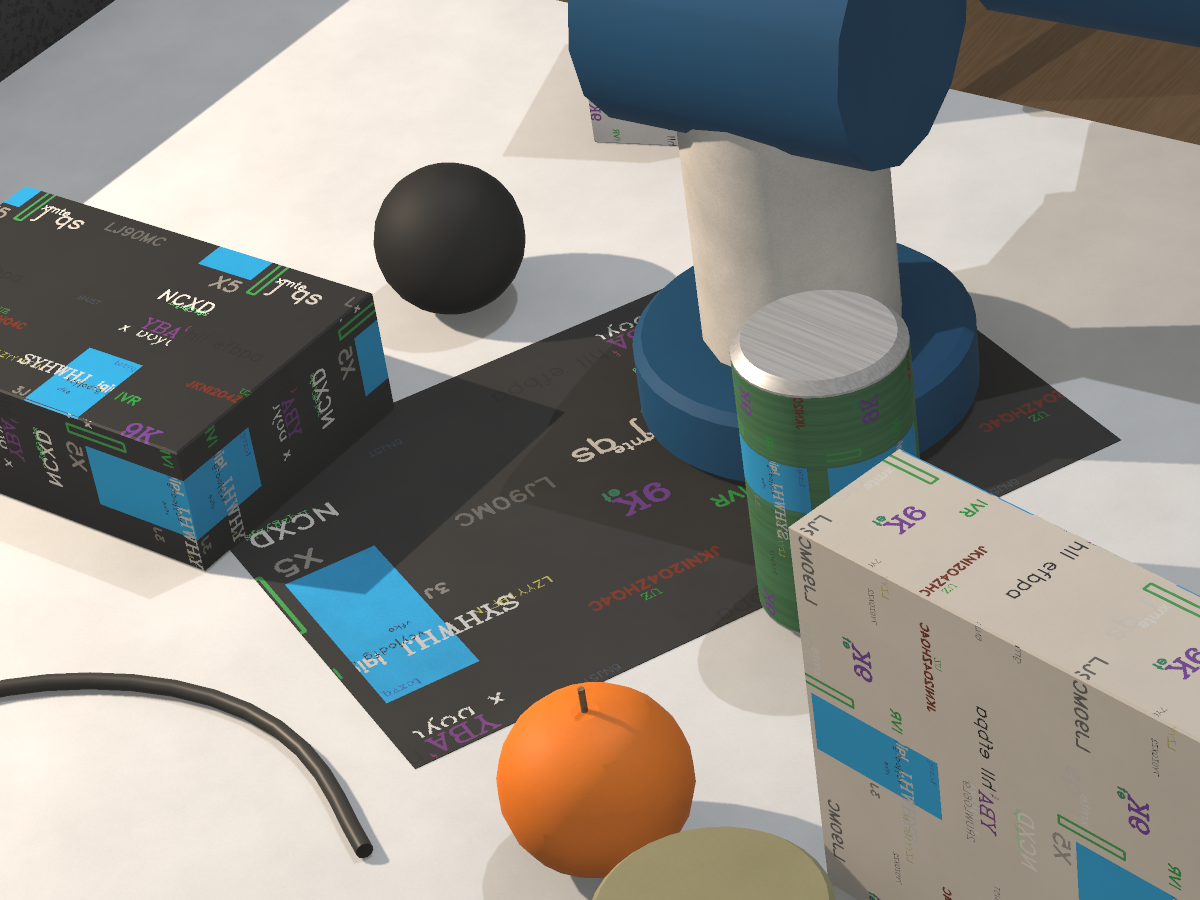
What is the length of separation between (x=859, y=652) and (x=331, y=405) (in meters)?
0.38

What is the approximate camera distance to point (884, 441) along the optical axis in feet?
4.05

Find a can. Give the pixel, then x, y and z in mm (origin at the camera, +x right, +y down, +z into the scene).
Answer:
(815, 415), at (78, -12, 1221)

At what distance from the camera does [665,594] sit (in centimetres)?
132.4

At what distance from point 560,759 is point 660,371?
26.4cm

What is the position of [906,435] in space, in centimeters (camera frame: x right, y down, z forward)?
(11.3, -0.5, 124.6)

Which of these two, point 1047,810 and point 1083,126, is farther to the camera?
point 1083,126

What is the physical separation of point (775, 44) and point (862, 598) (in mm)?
265

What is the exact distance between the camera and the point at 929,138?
1.57m

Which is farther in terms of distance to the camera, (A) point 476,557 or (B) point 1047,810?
(A) point 476,557

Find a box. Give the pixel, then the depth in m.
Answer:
(170, 377), 1.380 m

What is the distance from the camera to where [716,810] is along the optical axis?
122.1 centimetres

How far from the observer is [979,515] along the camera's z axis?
1.08 m

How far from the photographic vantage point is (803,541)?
1089 millimetres

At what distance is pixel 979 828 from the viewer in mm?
1095

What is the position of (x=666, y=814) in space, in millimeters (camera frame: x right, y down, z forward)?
(23, 126, 1171)

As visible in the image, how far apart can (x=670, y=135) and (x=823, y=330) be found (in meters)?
0.37

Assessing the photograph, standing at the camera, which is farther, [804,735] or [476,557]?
[476,557]

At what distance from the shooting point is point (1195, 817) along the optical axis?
3.298 feet
